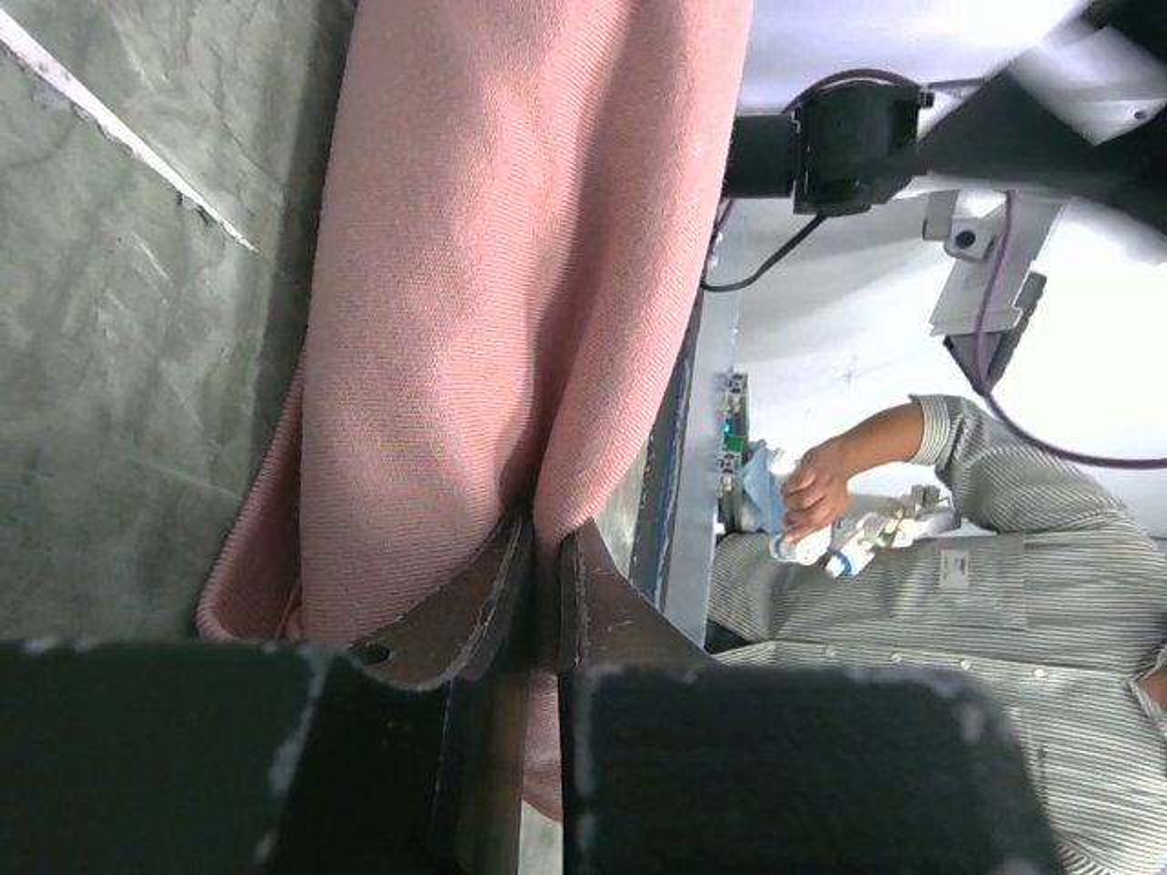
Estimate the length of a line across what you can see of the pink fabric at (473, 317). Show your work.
Real span ≈ 6.5 cm
Edge pixels: (316, 276), (670, 370)
Span in pixels = √((670 − 316)² + (370 − 276)²) = 366 px
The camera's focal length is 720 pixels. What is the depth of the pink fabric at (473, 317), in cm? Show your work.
Distance from the camera = focal length × real span / span in pixels = 720 × 6.5 / 366 = 12.8 cm
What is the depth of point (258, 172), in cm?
10.9
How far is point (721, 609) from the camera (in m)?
1.188
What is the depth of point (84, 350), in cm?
8.4
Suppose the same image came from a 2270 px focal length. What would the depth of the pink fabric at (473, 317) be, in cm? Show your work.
Distance from the camera = focal length × real span / span in pixels = 2270 × 6.5 / 366 = 40.3 cm
